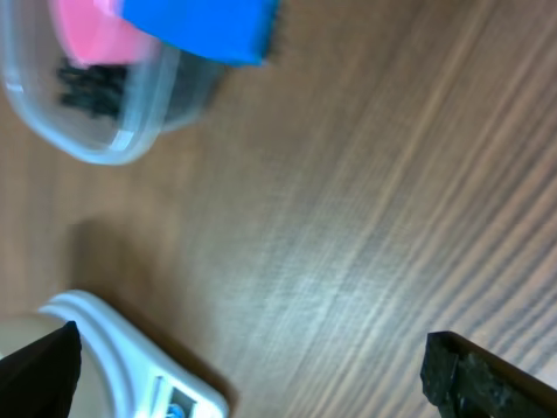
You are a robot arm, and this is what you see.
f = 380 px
Q1. Under 30 cm from my fingertips to the pink cup? Write 1 for yes and 0 for no.
A1. 1

